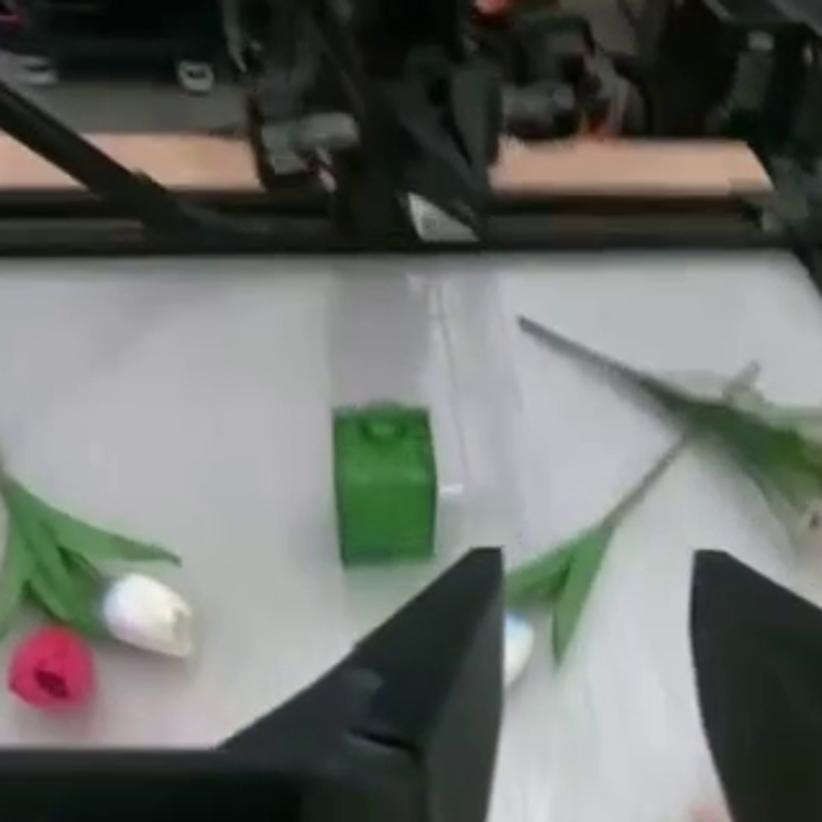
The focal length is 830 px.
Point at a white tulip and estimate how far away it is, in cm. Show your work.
Location: (142, 610)
Endpoints: (102, 598), (190, 627)
Apparent span = sqrt((190 - 102)^2 + (627 - 598)^2) = 93 px
True span ≈ 4.3 cm
Depth = focal length * true span / apparent span = 830 * 4.3 / 93 = 38.4 cm
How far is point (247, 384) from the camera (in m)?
0.538
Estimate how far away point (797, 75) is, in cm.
207.3
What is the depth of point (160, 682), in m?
0.398
